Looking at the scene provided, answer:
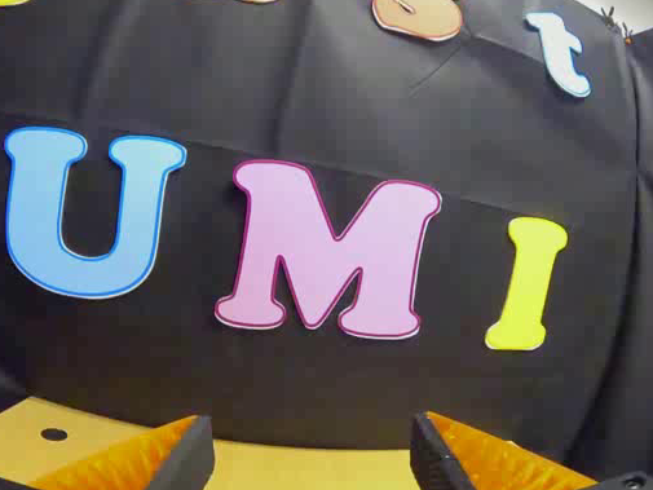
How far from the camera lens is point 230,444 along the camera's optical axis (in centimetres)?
78.2

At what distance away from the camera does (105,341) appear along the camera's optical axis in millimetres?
685

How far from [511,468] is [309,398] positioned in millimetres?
701

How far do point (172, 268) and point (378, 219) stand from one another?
14.46 inches

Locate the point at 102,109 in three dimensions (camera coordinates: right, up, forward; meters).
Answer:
(-0.405, 0.276, 0.644)

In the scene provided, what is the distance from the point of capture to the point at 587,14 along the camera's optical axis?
85.1 centimetres

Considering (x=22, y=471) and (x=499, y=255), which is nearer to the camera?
(x=22, y=471)

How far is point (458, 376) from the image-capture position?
0.776 m

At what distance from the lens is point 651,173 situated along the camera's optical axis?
2.780ft

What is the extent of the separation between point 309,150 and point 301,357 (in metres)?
0.415

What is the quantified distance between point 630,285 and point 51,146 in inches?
51.87

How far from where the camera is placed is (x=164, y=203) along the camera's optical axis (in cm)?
67.4

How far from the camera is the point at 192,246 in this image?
2.247ft

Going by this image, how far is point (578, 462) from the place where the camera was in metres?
0.791

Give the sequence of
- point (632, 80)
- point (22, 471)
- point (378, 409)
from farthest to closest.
point (632, 80) > point (378, 409) > point (22, 471)

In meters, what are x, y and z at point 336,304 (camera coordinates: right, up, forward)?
(0.018, -0.118, 0.729)

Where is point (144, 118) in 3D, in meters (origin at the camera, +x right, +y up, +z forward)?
(-0.321, 0.251, 0.658)

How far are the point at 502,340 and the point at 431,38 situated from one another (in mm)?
729

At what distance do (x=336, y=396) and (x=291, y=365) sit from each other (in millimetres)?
116

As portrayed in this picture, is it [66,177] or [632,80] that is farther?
[632,80]

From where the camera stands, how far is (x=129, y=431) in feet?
2.407

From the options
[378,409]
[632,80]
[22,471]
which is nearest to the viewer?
[22,471]

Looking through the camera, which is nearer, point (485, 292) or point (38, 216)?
point (38, 216)
